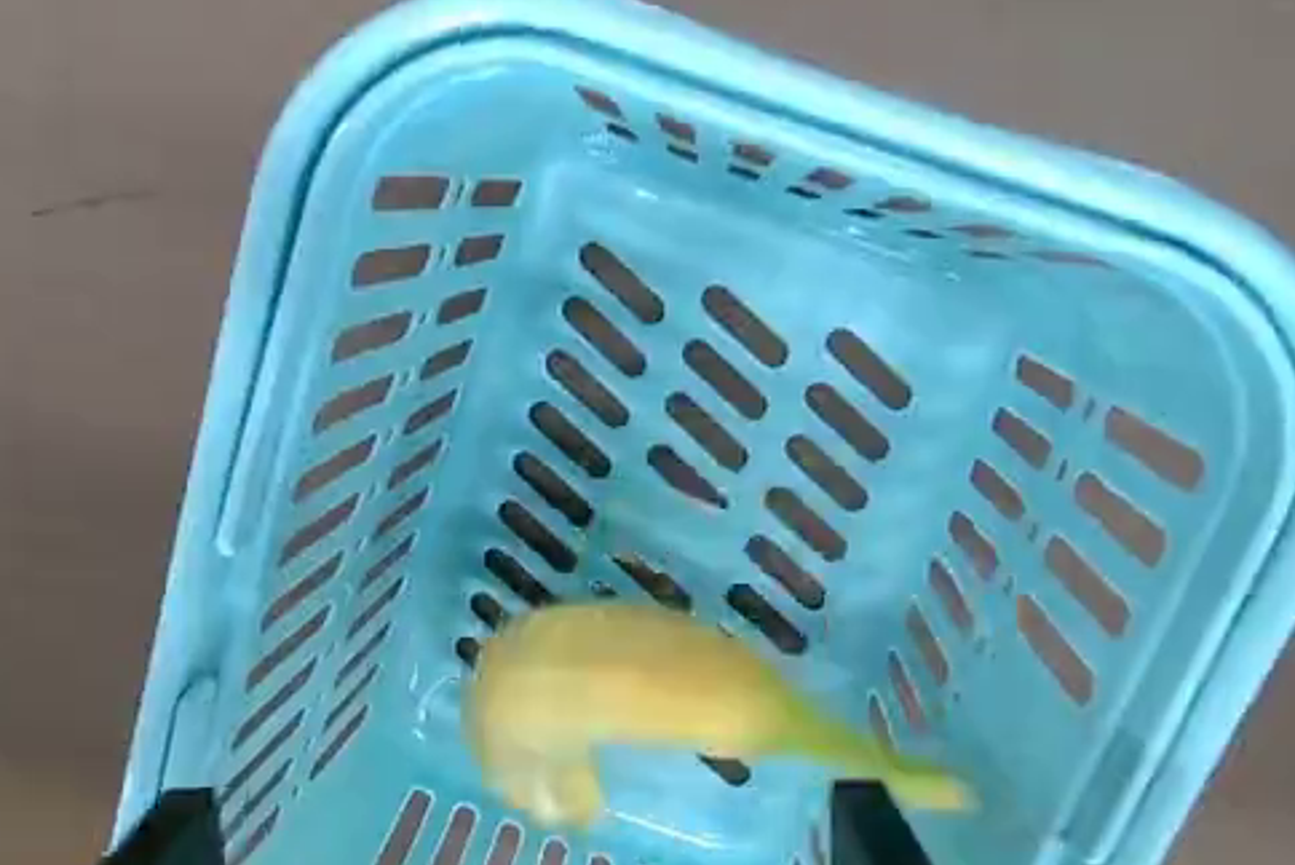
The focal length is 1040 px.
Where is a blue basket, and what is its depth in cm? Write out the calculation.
Pixel: (402, 76)
Edges: (188, 486), (1245, 711)
Apparent size = sqrt((1245 - 188)**2 + (711 - 486)**2) = 1081 px
Real size ~ 20.2 cm
Depth = focal length * real size / apparent size = 1040 * 20.2 / 1081 = 19.4 cm
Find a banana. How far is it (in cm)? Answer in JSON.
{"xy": [656, 692], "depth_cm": 28.3}
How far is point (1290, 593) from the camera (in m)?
0.178
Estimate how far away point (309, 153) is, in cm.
18.6
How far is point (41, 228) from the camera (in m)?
0.354
